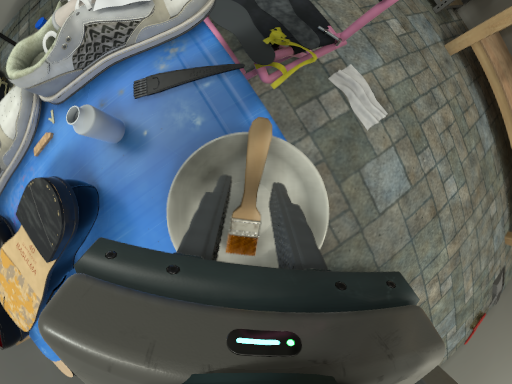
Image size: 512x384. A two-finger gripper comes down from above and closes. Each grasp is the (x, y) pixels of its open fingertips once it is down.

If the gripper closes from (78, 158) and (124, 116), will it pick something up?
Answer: No

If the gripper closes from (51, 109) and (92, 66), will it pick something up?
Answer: No

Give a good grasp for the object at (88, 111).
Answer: [[83, 147], [102, 98]]

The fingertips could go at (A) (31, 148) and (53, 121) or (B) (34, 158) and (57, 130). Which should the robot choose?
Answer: B

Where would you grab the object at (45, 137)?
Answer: [[41, 133], [47, 152]]

